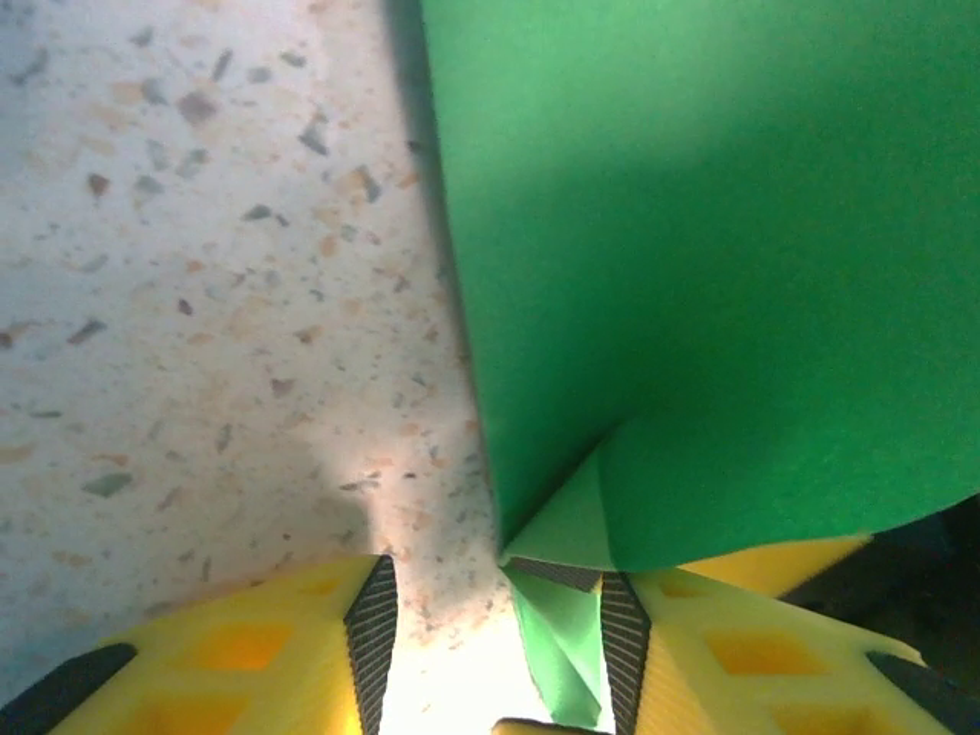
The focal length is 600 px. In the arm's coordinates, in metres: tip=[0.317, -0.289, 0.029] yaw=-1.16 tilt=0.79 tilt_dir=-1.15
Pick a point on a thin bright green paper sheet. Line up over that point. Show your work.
Thin bright green paper sheet: at (648, 432)
Spot straight below the gripper: (426, 529)
Offset right in the image ≈ 0.033 m
Offset up in the image ≈ 0.015 m
Image right, in the arm's axes = (cos(yaw), sin(yaw)) = (cos(-1.16), sin(-1.16)) = (0.399, -0.917)
Image up, in the arm's axes = (-sin(yaw), cos(yaw)) = (0.917, 0.399)
Move = offset right * image right + offset up * image up = 0.033 * (0.399, -0.917) + 0.015 * (0.917, 0.399) = (0.027, -0.024) m
Target = tip + move = (0.317, -0.289) + (0.027, -0.024) = (0.344, -0.313) m
Distance to move = sqrt(0.027^2 + (-0.024)^2) = 0.036 m
Lined up already (within 0.02 m)? 0.036 >= 0.02, so no
